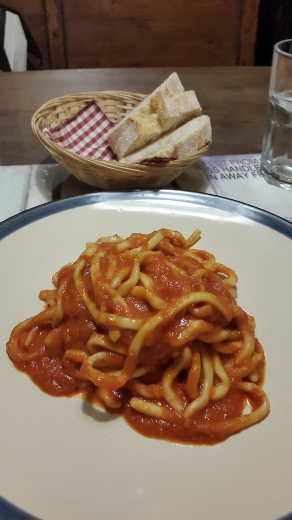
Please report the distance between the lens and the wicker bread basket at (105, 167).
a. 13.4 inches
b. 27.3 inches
b
